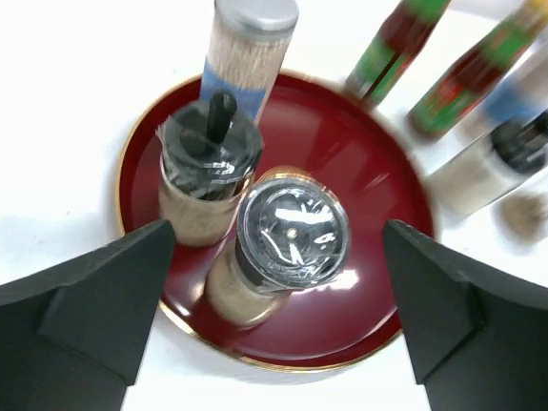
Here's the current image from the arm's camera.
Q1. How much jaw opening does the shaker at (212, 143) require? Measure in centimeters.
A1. 5.9cm.

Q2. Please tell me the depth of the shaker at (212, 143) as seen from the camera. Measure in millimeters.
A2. 224mm.

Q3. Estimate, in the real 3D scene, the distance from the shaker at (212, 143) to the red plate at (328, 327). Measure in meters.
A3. 0.183m.

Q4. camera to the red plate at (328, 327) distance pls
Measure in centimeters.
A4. 30.7cm.

